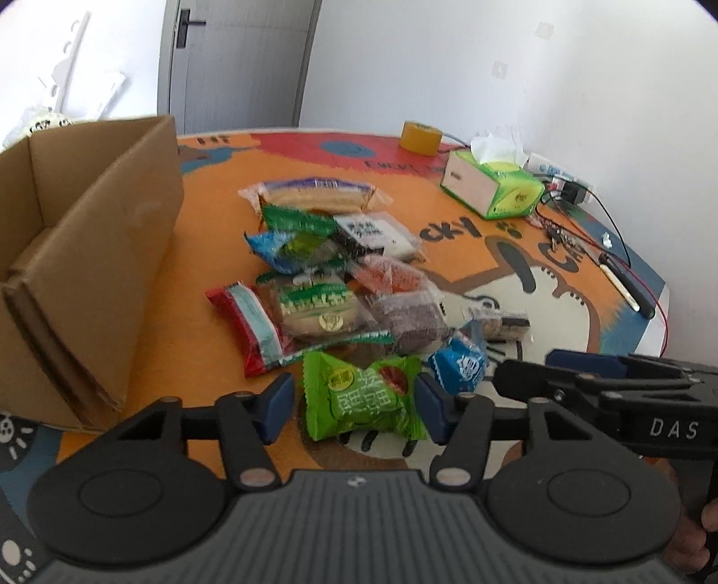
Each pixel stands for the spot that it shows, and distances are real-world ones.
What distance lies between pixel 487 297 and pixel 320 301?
157 millimetres

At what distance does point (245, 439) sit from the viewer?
7.5cm

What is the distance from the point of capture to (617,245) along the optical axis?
0.53 m

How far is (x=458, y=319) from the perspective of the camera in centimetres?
24.6

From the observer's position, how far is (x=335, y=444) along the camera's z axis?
0.15 metres

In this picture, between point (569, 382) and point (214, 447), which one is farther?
point (214, 447)

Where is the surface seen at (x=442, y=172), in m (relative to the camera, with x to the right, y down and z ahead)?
(0.145, -0.216, 0.525)

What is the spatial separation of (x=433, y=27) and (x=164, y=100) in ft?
4.57

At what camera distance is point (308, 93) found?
1.70 meters

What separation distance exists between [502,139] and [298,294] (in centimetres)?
38.9

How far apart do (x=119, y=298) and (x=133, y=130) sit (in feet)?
0.51

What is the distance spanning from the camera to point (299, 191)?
0.841 ft

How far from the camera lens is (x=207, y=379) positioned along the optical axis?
0.539ft

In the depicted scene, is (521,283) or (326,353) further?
(521,283)

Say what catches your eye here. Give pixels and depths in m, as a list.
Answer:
- green tissue box (492, 189): 0.380 m
- table mat (202, 252): 0.243 m
- green snack packet (361, 398): 0.153 m
- cardboard box (85, 265): 0.095 m

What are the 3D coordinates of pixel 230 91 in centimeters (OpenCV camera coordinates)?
(-71.5, -118.8, 153.4)

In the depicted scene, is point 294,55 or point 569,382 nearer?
point 569,382

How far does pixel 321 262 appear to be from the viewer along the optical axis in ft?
0.71
